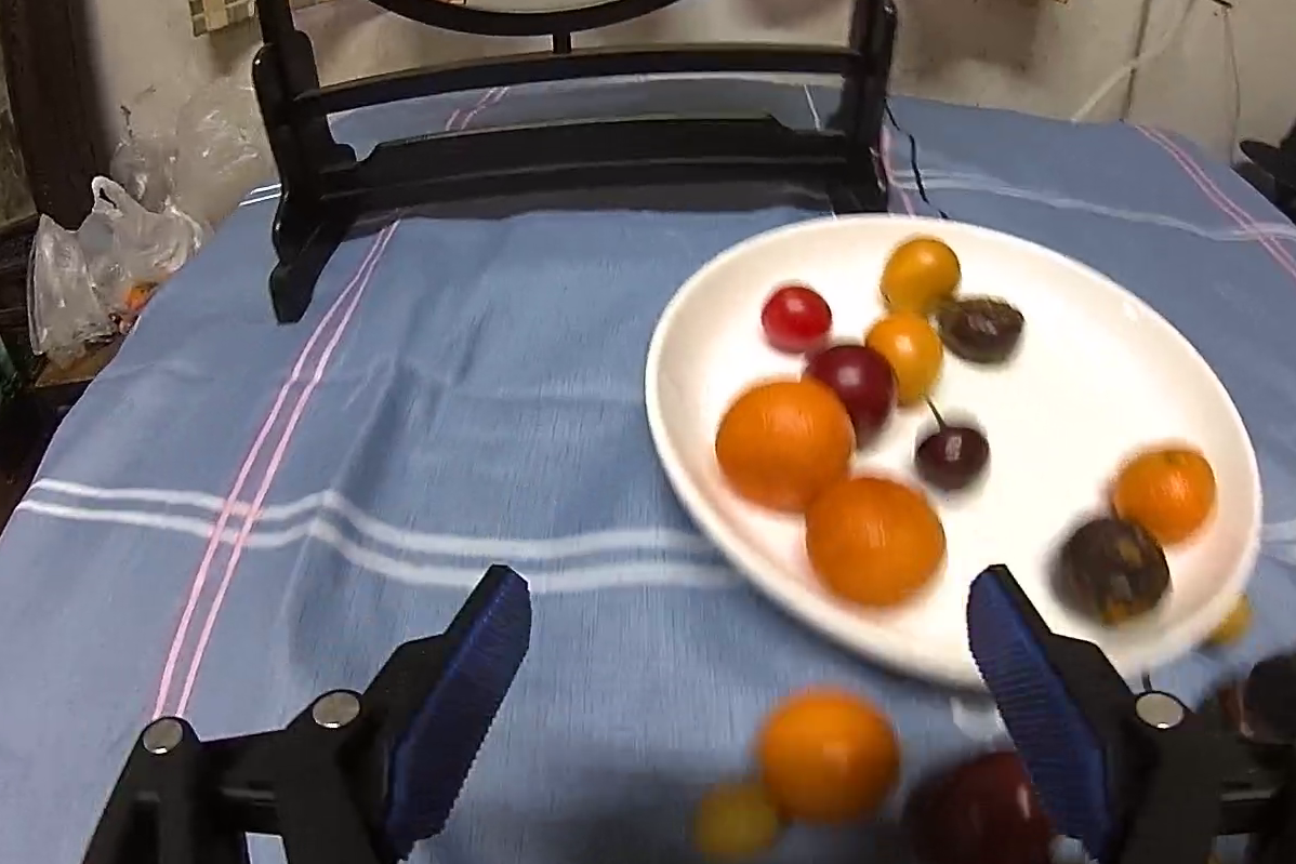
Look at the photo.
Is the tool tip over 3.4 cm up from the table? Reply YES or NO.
YES
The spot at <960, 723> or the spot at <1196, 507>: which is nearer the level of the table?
the spot at <960, 723>
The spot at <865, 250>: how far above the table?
~1.8 cm
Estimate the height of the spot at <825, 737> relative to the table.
~3.1 cm
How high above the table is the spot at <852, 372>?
~3.7 cm
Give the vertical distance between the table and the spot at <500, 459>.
~0.0 cm
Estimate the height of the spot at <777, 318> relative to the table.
~2.2 cm
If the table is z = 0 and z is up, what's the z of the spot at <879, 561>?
~3.8 cm
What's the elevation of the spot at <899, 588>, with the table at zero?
~3.0 cm
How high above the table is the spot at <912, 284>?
~2.2 cm
